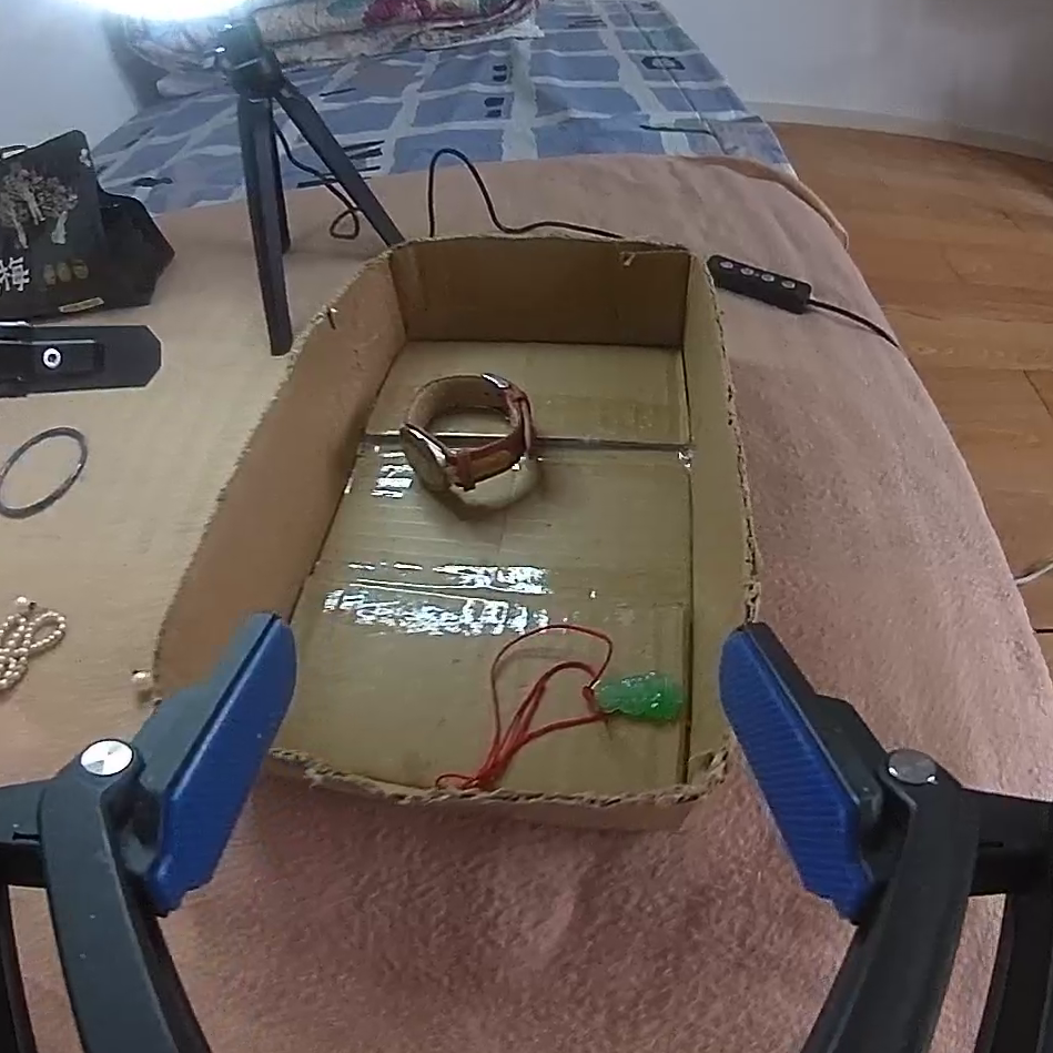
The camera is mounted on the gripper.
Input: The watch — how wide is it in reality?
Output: Roughly 0.056 m
